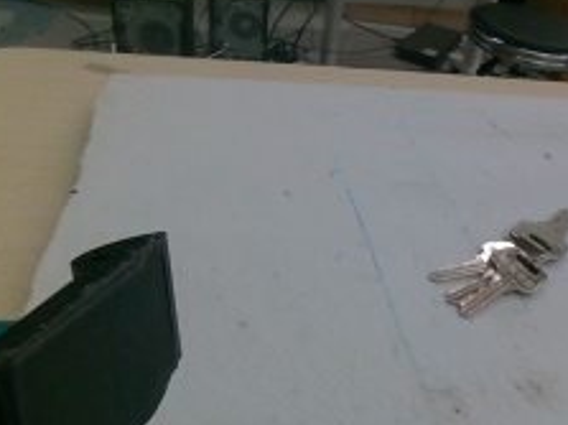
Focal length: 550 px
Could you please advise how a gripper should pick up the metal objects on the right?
Gently pinch them from above.
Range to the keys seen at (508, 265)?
24.3 centimetres
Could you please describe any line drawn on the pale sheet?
A thin blue line runs across the pale sheet.
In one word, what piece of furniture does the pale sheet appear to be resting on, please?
Table
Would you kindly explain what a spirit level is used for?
A spirit level is used to check whether a surface is perfectly horizontal or vertical.
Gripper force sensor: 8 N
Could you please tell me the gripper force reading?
8 N
